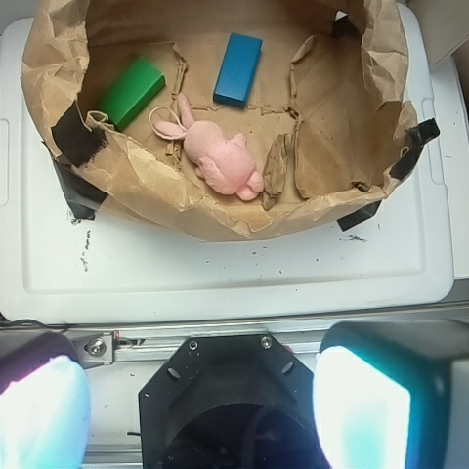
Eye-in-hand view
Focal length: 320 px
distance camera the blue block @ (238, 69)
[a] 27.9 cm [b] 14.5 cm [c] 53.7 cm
[a] 27.9 cm
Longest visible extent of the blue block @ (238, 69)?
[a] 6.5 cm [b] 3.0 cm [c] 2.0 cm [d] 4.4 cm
[a] 6.5 cm
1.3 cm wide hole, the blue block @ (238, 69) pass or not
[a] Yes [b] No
[b] No
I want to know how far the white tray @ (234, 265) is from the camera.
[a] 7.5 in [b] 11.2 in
[b] 11.2 in
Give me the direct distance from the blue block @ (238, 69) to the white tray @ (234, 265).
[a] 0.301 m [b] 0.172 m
[b] 0.172 m
